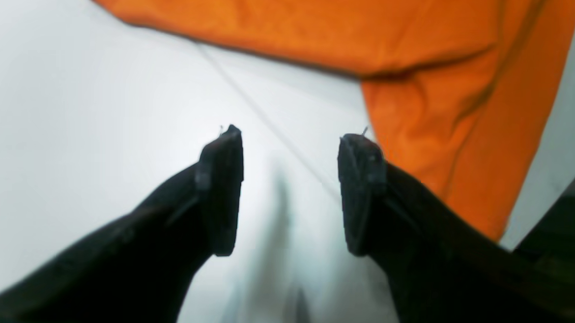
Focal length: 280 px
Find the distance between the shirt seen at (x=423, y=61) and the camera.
Around 20.9 centimeters.
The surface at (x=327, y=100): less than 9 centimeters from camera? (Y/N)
N
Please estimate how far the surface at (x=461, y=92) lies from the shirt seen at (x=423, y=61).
Just about 3.6 centimeters.
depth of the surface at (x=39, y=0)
About 22.5 centimeters from the camera.
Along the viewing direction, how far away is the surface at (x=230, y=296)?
The camera is 20.2 centimeters from the surface at (x=230, y=296).
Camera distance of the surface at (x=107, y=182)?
Maybe 20.8 centimeters.
